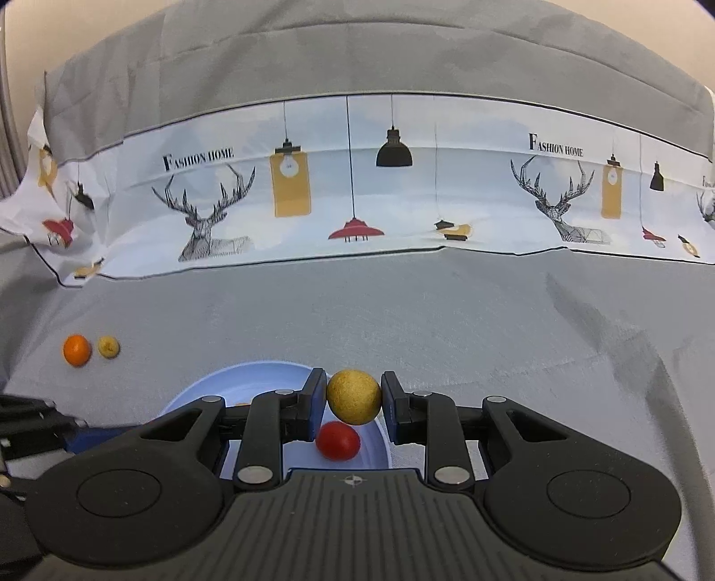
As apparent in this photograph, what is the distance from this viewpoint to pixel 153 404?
279mm

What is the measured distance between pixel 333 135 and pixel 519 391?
44.2 centimetres

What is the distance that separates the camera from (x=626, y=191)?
496 millimetres

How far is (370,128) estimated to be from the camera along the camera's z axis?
0.475 metres

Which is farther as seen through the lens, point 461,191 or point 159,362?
point 461,191

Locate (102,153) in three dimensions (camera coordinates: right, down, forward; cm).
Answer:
(-46.6, -26.9, 44.2)

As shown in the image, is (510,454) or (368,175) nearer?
(510,454)

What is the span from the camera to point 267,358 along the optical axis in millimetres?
326

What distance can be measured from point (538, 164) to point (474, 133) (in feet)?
0.440

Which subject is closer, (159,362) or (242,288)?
(159,362)

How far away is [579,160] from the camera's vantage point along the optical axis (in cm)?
48.0

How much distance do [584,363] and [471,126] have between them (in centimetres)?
39.5

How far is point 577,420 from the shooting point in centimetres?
24.5

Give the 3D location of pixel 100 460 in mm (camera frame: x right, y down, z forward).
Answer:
(-54, 34, 49)

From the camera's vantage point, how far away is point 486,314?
35.3 cm

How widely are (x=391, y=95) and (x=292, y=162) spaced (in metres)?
0.190

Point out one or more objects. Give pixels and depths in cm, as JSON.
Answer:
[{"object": "yellow fruit", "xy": [354, 396], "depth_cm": 12.6}]

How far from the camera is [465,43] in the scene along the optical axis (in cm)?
39.9
